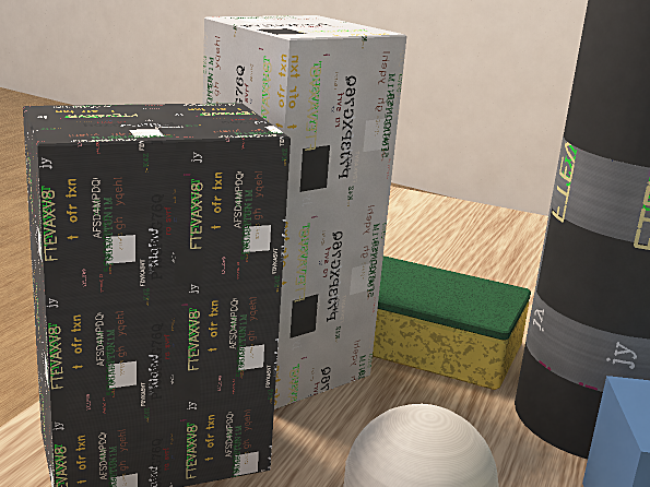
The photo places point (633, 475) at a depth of 0.343 meters.
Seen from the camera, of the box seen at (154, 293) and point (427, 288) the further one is point (427, 288).
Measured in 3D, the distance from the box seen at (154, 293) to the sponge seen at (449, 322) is 0.202 meters.
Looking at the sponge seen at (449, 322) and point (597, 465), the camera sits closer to point (597, 465).
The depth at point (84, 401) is 0.351 meters.
